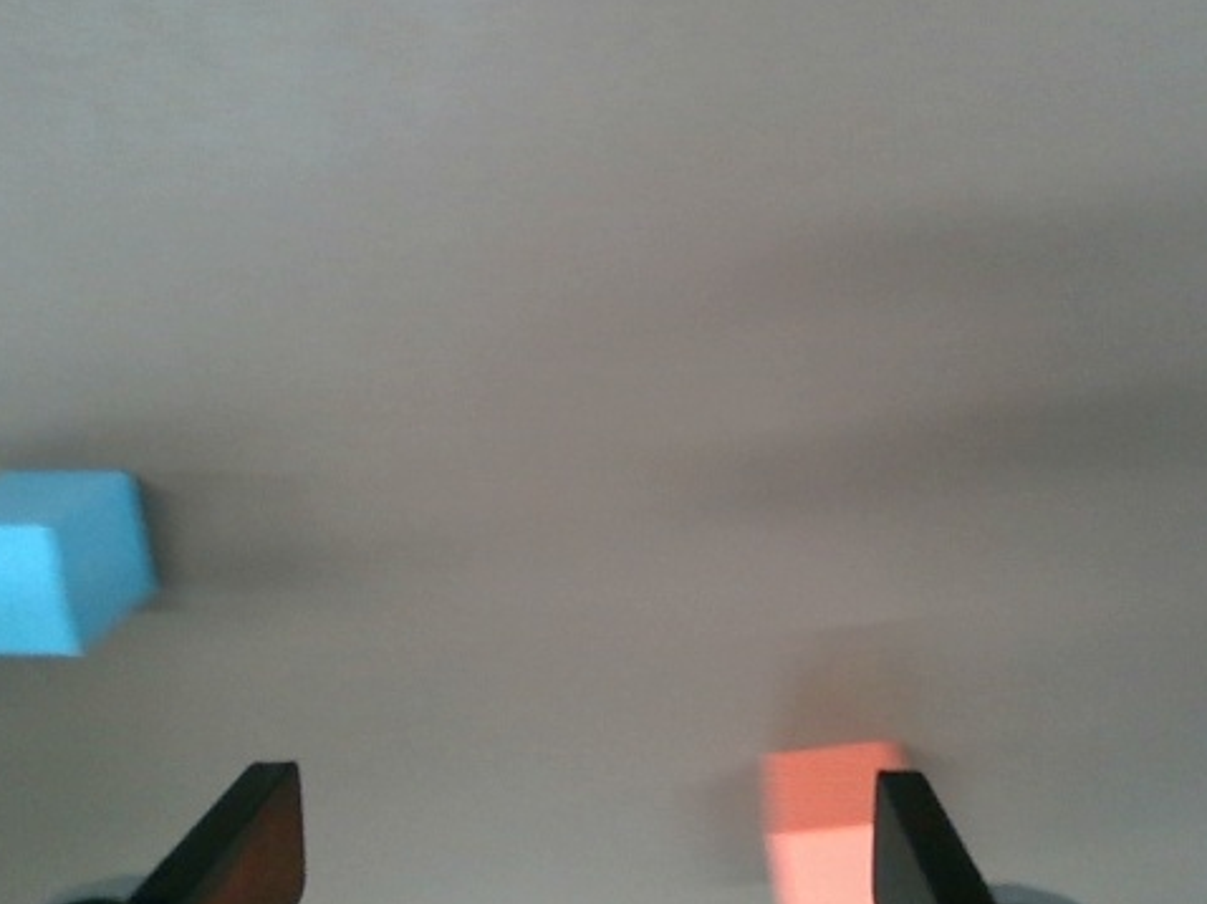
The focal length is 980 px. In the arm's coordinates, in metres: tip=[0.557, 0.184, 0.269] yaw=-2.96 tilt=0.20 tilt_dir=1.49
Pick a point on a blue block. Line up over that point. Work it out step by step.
Blue block: pixel (34, 566)
Where the gripper would land: (661, 379)
Error right in the image ≈ -0.257 m
Error up in the image ≈ -0.065 m
Image right, in the arm's axes = (cos(yaw), sin(yaw)) = (cos(-2.96), sin(-2.96)) = (-0.984, -0.181)
Image up, in the arm's axes = (-sin(yaw), cos(yaw)) = (0.181, -0.984)
Move = error right × image right + error up × image up = -0.257 × (-0.984, -0.181) + (-0.065) × (0.181, -0.984) = (0.241, 0.110) m
Target = tip + move = (0.557, 0.184) + (0.241, 0.110) = (0.798, 0.294) m
Distance to move = √(0.241² + 0.110²) = 0.265 m
Lined up before the move (within 0.02 m)? 0.265 ≥ 0.02, so no
